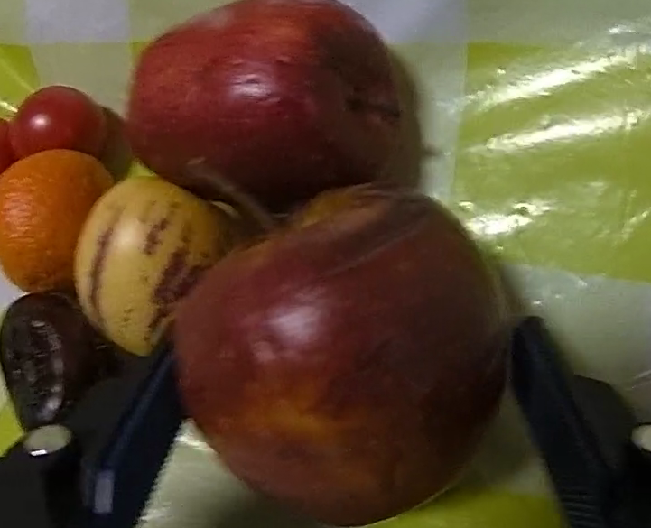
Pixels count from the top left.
Q: Need to know if the spot at (x=296, y=430) is further from the camera than the striped yellow fruit at (x=144, y=258). Answer yes or no.
A: no
Q: What depth does the camera see the spot at (x=582, y=513) at in centimeters?
A: approx. 7.2 centimetres
Q: Find out if the spot at (x=182, y=487) is farther than 6 centimetres from the camera
Answer yes or no.
A: yes
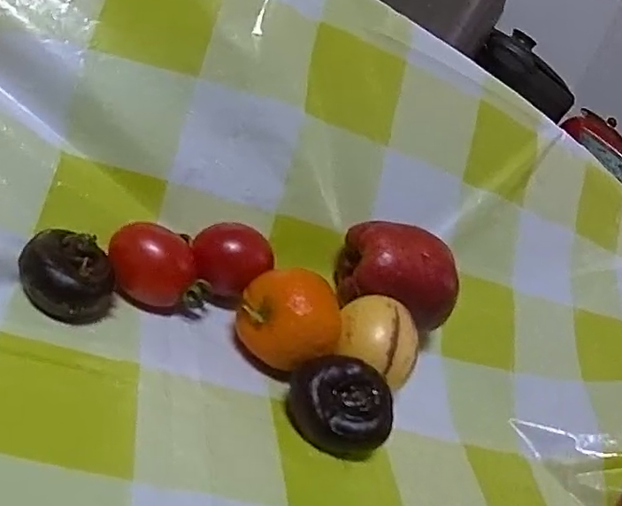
Q: Need to know if the dark mangosteen at (x=66, y=274) is further from the camera than the pale striped fruit at (x=380, y=332). Answer yes or no.
A: no
Q: What depth does the camera see the spot at (x=387, y=207) at in centimeters?
A: approx. 30.8 centimetres
Q: Find out if the red wax apple at (x=400, y=270) is farther than 11 centimetres from the camera
Answer yes or no.
A: yes
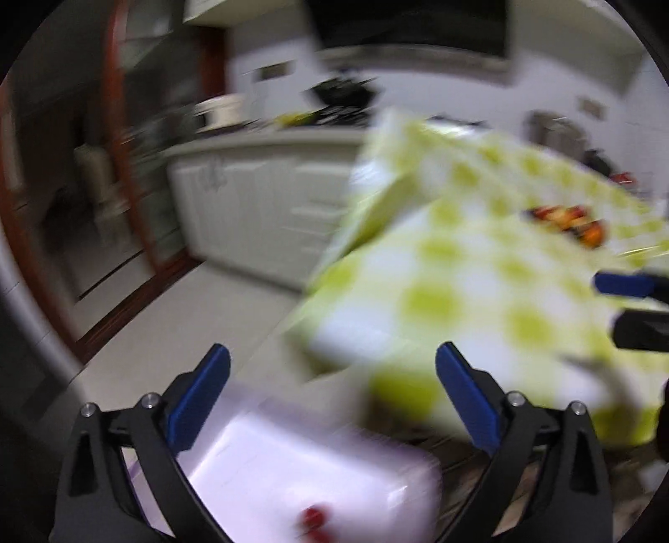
Q: Need to know if the spot at (x=356, y=58) is further from the camera than the desk at (x=481, y=293). Answer yes or no.
A: yes
Q: What depth does the camera see the spot at (x=469, y=348) at in centimeters?
A: approx. 19.2 centimetres
Q: Find out if the spot at (x=207, y=211) is farther than 220 centimetres from the camera
Answer yes or no.
A: no
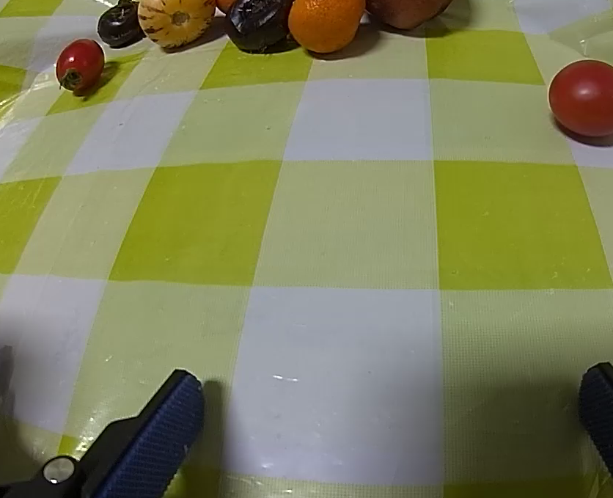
Q: Need to know if the spot at (x=562, y=422) is further from the camera than the spot at (x=297, y=100). Answer yes or no.
A: no
Q: What depth does the camera see the spot at (x=483, y=212) at in centimeters?
A: approx. 14.2 centimetres
Q: Find out if the spot at (x=430, y=42) is farther than 50 centimetres from the camera
Answer yes or no.
A: no
